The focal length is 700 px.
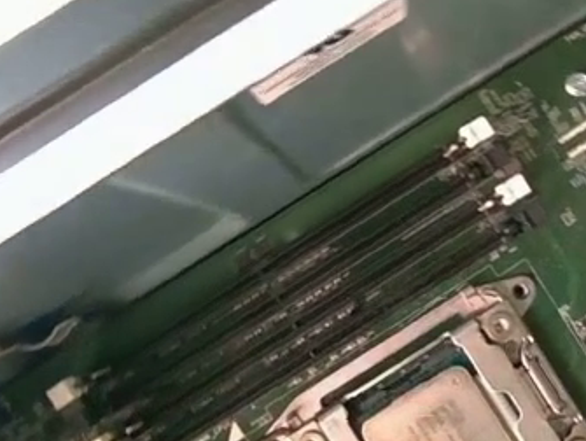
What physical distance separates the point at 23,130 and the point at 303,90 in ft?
0.199

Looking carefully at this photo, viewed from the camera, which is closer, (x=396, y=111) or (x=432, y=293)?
(x=396, y=111)

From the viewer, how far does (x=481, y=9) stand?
0.147m

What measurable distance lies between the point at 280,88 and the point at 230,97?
0.045 metres

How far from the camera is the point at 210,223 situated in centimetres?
19.9

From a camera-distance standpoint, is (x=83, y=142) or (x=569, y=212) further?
(x=569, y=212)

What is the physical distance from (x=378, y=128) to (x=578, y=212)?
71mm

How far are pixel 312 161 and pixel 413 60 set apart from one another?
0.048 metres

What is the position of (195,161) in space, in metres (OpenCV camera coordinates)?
(-0.018, -0.011, 0.135)

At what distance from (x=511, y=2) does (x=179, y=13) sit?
103 millimetres

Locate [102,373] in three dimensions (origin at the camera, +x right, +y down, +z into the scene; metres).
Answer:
(-0.060, 0.049, 0.229)

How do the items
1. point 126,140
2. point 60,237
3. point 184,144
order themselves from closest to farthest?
point 126,140 → point 184,144 → point 60,237

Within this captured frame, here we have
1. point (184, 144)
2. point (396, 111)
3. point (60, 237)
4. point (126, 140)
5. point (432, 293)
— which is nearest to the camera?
point (126, 140)

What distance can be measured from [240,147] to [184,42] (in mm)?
63

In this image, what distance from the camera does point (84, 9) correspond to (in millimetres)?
79

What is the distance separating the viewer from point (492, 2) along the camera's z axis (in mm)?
147

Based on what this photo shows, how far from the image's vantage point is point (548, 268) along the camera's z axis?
21.4cm

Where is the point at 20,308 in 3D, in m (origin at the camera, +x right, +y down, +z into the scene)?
(-0.067, 0.022, 0.181)

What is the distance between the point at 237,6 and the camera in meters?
0.079

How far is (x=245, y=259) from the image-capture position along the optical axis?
8.98 inches

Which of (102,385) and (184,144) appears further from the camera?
(102,385)

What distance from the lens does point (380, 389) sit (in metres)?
0.217

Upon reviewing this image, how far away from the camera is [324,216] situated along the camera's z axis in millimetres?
224
